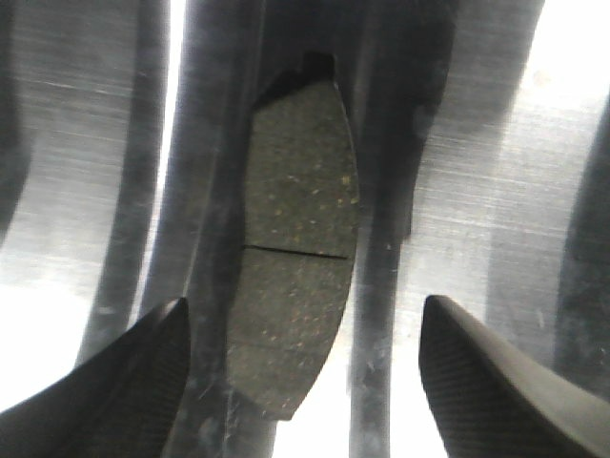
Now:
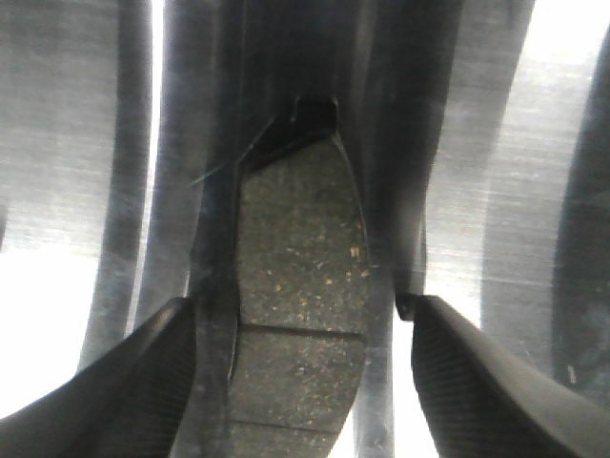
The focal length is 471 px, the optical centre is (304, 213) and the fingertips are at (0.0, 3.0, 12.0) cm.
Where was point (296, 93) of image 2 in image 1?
[303, 49]
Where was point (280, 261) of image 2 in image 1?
[282, 187]
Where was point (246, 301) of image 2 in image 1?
[250, 224]
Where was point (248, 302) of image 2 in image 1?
[251, 225]
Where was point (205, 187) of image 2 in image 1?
[220, 128]
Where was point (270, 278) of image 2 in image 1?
[271, 202]
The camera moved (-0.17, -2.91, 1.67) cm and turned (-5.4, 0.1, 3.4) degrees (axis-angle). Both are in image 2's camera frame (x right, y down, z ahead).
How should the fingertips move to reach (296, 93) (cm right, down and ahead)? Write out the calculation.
In image 1: (303, 49)
Lens distortion: small
Without the rotation = (303, 49) rotated by (5.4, -0.1, -3.4) degrees = (291, -2)
Disparity in y = -2 − 93 = -95 px
Pixels from centre = -2 − 213 = -215 px
Depth = (focal length × move down − pixels from centre × move ahead) / disparity = (471 × (-2.91) − (-215) × 1.67) / (-95) = (-1370.61 − (-359.05)) / (-95) = -1011.56 / (-95) = 10.6 cm
Right of the camera = (x − centre x) × depth / focal length = (296 − 304) × 10.6 / 471 = -0.2 cm
Down from the camera = (y − centre y) × depth / focal length = (93 − 213) × 10.6 / 471 = -2.7 cm
Offset = (right, down, depth) − fingertips = (-0.2, -2.7, 10.6) − (0.0, 3.0, 12.0) = (-0.2, -5.7, -1.4) cm
Between the fingers? no
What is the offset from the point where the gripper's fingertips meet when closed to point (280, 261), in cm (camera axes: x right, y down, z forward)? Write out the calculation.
In image 1: (282, 187)
Lens distortion: small
Without the rotation = (282, 187) rotated by (5.4, -0.1, -3.4) degrees = (278, 144)
Disparity in y = 144 − 261 = -117 px
Pixels from centre = 144 − 213 = -69 px
Depth = (focal length × move down − pixels from centre × move ahead) / disparity = (471 × (-2.91) − (-69) × 1.67) / (-117) = (-1370.61 − (-115.23)) / (-117) = -1255.38 / (-117) = 10.7 cm
Right of the camera = (x − centre x) × depth / focal length = (280 − 304) × 10.7 / 471 = -0.5 cm
Down from the camera = (y − centre y) × depth / focal length = (261 − 213) × 10.7 / 471 = 1.1 cm
Offset = (right, down, depth) − fingertips = (-0.5, 1.1, 10.7) − (0.0, 3.0, 12.0) = (-0.5, -1.9, -1.3) cm
Between the fingers? no
